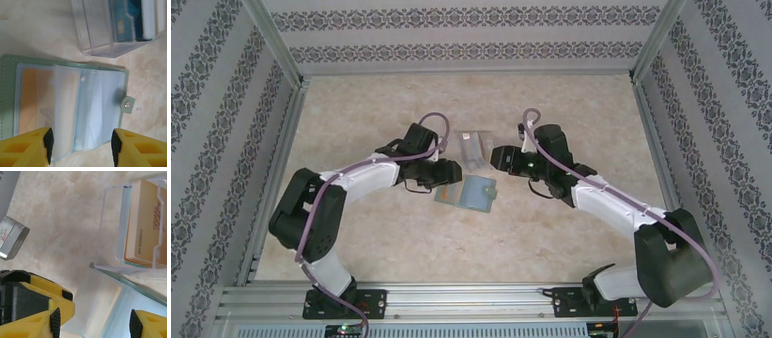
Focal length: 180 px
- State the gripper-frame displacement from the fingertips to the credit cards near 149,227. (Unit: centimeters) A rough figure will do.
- Right 6cm; up 1cm; forward 11cm.
